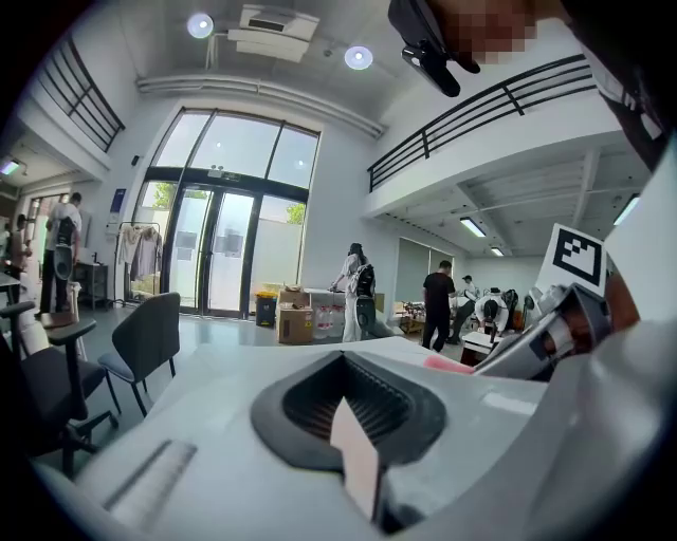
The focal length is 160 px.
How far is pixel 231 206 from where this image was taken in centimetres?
249.2

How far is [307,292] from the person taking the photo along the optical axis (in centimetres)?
243.7

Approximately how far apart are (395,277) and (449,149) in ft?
9.135

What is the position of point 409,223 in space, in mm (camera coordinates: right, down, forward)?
(1787, -1266, 3825)

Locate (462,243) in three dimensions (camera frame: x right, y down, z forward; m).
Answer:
(4.022, -0.961, 4.474)

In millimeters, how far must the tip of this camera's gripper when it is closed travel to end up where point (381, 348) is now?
496

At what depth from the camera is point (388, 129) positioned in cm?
288.1

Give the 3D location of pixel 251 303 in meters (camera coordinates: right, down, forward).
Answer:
(-1.609, 0.565, 2.660)

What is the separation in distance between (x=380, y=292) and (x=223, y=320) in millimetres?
3172

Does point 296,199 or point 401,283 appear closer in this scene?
point 296,199

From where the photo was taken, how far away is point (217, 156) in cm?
225.0

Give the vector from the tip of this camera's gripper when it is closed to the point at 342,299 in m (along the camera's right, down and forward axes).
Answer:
(0.026, 0.400, 2.556)

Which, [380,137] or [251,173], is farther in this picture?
[380,137]

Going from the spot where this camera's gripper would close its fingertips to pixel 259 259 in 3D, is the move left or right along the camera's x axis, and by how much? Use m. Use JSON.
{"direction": "left", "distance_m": 1.470}

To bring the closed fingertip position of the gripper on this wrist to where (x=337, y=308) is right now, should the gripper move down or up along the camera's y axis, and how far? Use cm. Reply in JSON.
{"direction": "down", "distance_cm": 52.8}

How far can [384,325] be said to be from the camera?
9.138ft

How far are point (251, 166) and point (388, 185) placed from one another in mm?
2645

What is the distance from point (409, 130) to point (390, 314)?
156.40 inches

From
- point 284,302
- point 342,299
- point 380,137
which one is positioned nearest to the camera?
point 284,302

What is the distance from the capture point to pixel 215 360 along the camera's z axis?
0.318 metres

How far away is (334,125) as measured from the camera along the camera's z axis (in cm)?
296.2

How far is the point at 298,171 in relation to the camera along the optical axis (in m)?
2.959

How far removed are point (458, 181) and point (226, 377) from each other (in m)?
2.629

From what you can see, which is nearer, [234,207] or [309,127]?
[234,207]

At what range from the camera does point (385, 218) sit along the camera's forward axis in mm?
3517

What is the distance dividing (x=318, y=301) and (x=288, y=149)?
3.209m

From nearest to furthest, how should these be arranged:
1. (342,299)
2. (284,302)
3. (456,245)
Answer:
(284,302), (342,299), (456,245)
